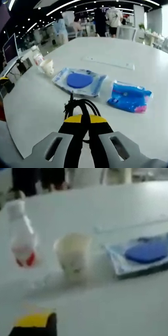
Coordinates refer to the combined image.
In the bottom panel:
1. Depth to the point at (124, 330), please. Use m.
The depth is 0.242 meters.
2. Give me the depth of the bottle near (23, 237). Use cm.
The camera is 28.6 centimeters from the bottle near (23, 237).
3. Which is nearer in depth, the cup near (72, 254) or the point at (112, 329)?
The nearer one is the point at (112, 329).
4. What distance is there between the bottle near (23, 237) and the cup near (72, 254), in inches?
3.7 inches
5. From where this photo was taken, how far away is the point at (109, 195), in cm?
Roughly 84.3 centimeters from the viewpoint.
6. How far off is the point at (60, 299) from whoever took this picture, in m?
Close to 0.318 meters.
